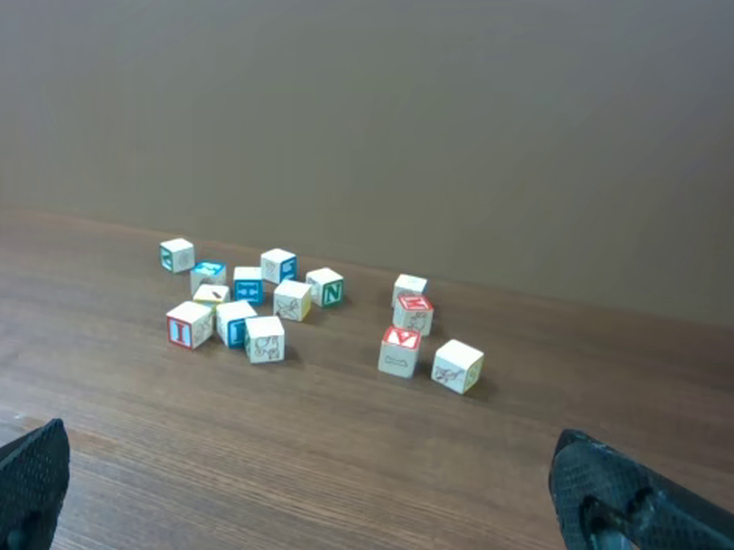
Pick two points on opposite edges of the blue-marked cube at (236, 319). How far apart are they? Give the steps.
Real span ≈ 4.1 cm
Edges: (236, 302), (236, 346)
Span in pixels = 346 - 302 = 44 px
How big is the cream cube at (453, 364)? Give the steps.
Real span ≈ 3.8 cm
Edges: (436, 357), (478, 375)
Span in pixels = √((478 - 436)² + (375 - 357)²) = 46 px
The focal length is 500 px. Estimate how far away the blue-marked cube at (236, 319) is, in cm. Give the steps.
Depth = focal length × real span / span in pixels = 500 × 4.1 / 44 = 46.6 cm
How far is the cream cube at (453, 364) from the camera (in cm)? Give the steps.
Depth = focal length × real span / span in pixels = 500 × 3.8 / 46 = 41.3 cm
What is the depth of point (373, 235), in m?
0.627
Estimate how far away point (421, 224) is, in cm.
60.2
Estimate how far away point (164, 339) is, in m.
0.470
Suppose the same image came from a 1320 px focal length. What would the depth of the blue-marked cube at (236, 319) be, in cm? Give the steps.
Depth = focal length × real span / span in pixels = 1320 × 4.1 / 44 = 123.0 cm
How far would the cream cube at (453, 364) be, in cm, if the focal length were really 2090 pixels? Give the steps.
Depth = focal length × real span / span in pixels = 2090 × 3.8 / 46 = 172.7 cm
